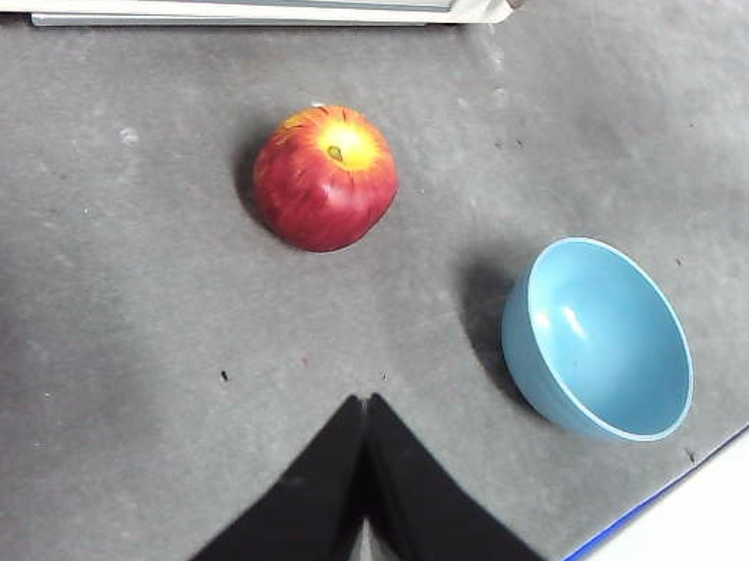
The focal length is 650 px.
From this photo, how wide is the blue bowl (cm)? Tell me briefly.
I'd put it at 11.5 cm.
